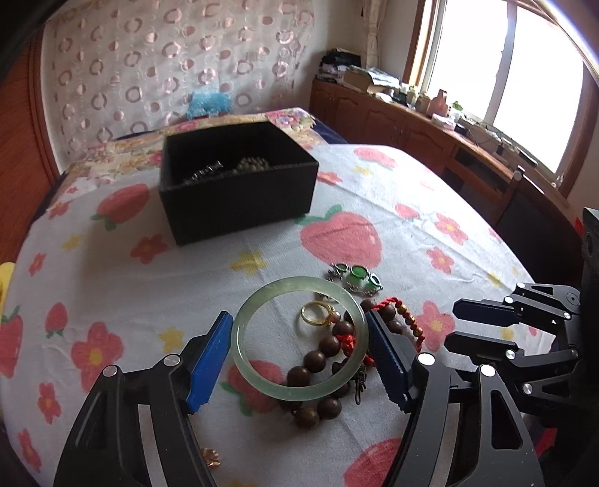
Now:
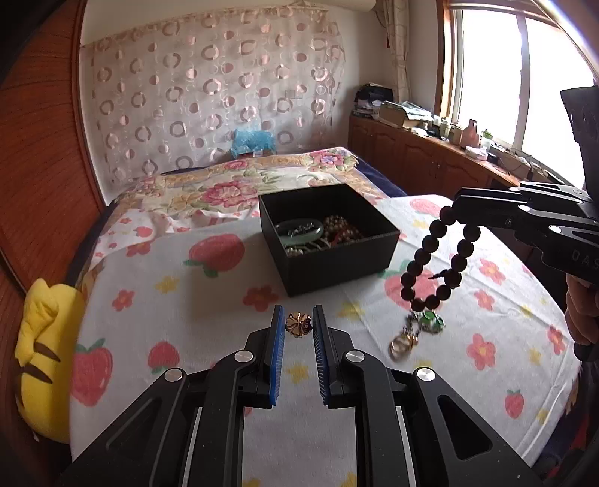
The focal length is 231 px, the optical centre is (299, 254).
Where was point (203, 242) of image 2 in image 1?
[113, 195]
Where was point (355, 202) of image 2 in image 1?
[277, 140]
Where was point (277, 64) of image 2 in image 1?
[240, 26]
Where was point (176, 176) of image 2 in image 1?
[127, 141]
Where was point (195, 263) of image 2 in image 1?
[99, 217]
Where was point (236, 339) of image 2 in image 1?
[116, 296]
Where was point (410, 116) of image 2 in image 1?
[375, 82]
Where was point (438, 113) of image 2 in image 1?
[407, 82]
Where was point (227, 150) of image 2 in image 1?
[183, 114]
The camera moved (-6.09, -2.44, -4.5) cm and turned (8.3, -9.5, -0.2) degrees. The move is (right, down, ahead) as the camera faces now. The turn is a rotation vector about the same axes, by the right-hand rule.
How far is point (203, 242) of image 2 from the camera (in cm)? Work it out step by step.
In image 1: (113, 195)
Lens distortion: too large to triangulate
Depth: about 30.1 cm
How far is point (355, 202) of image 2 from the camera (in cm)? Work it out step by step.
In image 1: (277, 140)
Lens distortion: too large to triangulate
Depth: about 29.9 cm
